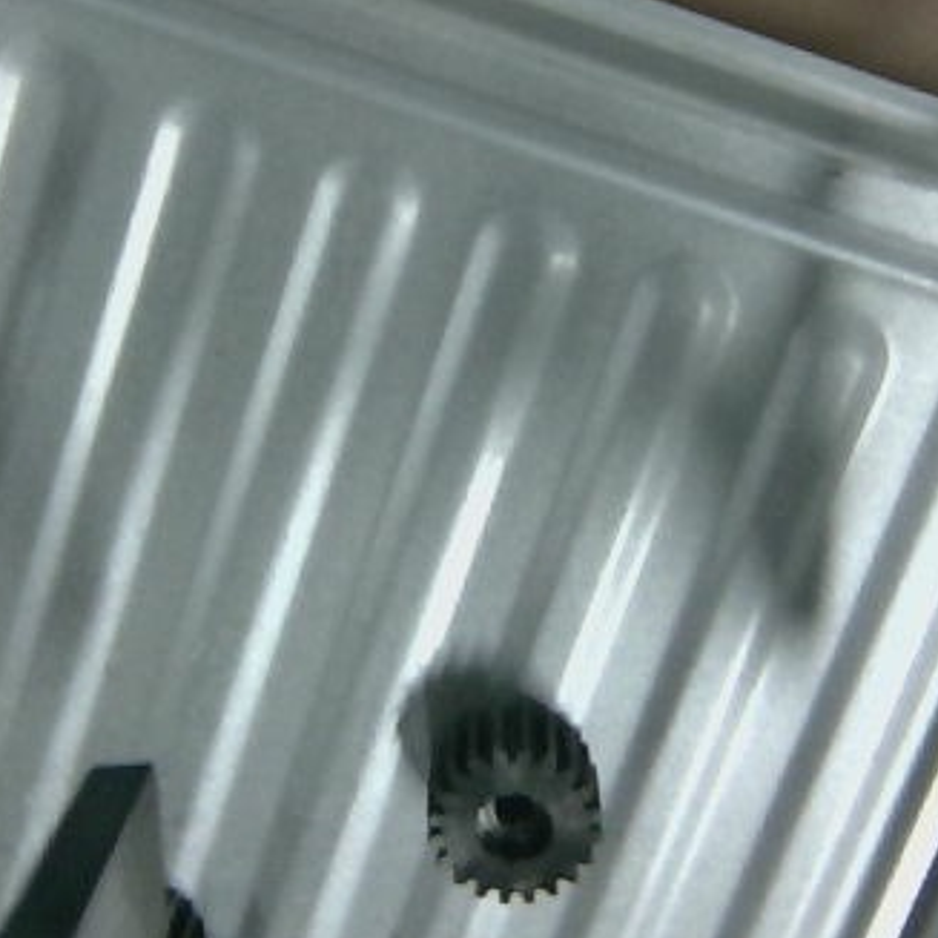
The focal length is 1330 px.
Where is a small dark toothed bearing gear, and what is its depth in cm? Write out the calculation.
Position in the image: (512, 796)
Edge pixels: (513, 701), (513, 896)
Span in pixels = 896 - 701 = 195 px
True span: about 2.3 cm
Depth = focal length * true span / span in pixels = 1330 * 2.3 / 195 = 15.7 cm
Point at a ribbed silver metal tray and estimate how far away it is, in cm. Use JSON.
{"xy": [162, 302], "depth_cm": 16.6}
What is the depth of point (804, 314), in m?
0.16
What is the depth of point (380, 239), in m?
0.16
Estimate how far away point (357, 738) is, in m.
0.17
